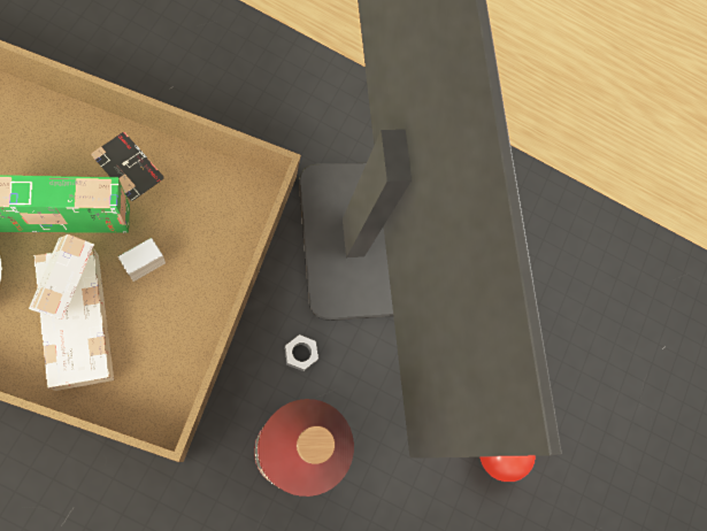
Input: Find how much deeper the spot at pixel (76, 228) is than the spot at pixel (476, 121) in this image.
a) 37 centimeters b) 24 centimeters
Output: a) 37 centimeters
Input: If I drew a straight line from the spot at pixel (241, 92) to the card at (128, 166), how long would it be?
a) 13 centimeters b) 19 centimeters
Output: b) 19 centimeters
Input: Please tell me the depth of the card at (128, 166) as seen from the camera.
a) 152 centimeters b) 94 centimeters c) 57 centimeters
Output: b) 94 centimeters
